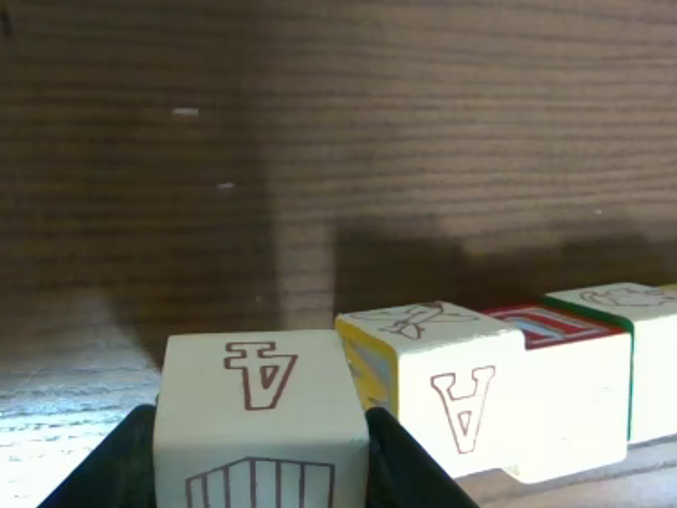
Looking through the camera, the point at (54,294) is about 11.4cm away.
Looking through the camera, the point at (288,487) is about 8.0cm away.
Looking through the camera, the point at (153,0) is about 11.4cm away.
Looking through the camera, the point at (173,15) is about 11.7cm away.
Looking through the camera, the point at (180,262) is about 12.5cm away.
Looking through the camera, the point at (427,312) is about 14.2cm away.
